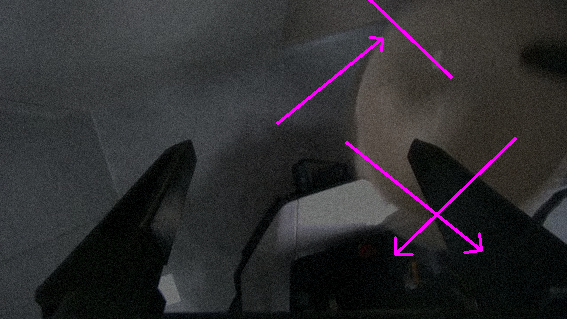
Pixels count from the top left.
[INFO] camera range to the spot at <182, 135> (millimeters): 683
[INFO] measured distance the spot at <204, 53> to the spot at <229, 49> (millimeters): 42
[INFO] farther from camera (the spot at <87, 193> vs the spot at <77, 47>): spot at <87, 193>
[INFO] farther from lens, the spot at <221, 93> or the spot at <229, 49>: spot at <221, 93>
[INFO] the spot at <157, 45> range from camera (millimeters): 370
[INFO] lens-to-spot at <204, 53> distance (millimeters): 455
